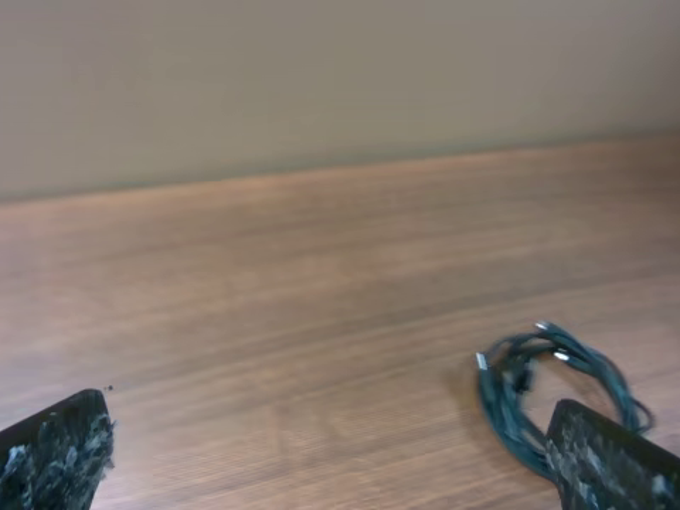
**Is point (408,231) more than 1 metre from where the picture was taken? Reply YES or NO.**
NO

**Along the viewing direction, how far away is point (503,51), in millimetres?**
It's roughly 527 millimetres from the lens.

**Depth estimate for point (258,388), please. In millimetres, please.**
Around 356 millimetres.

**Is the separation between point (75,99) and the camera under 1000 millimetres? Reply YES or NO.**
YES

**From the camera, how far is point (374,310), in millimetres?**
Roughly 416 millimetres from the viewpoint.

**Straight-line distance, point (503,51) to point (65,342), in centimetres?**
Roughly 53.6 centimetres in a straight line.

